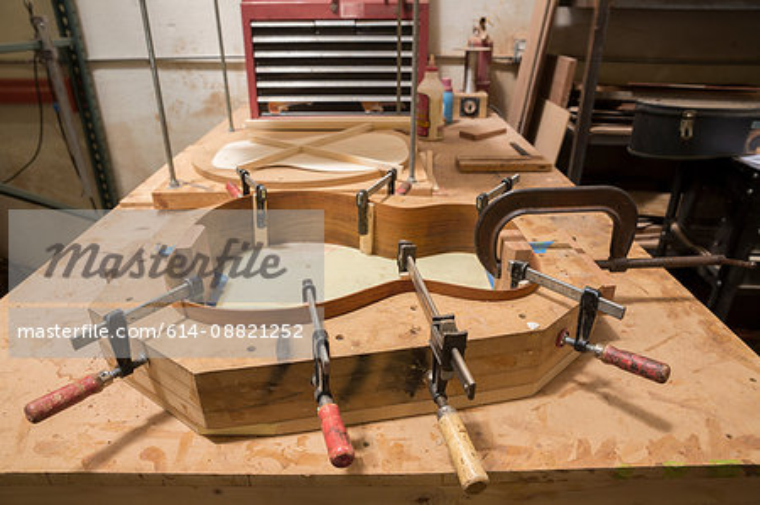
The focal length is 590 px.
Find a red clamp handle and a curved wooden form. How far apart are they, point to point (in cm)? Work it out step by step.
Red clamp handle: pixel (63, 397), depth: about 66.9 cm
Curved wooden form: pixel (370, 333), depth: about 73.8 cm
Offset in the image plane: about 35.4 cm
Depth offset = 73.8 - 66.9 = 6.9 cm
Straight-line distance = sqrt(offset in the image plane^2 + depth offset^2) = sqrt(35.4^2 + 6.9^2) = 36.1 cm
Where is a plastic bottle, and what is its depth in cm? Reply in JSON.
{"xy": [429, 103], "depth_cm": 165.8}
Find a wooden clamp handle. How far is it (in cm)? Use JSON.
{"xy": [461, 451], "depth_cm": 59.4}
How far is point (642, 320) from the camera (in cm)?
93.5
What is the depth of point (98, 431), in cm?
72.5
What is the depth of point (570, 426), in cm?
74.1
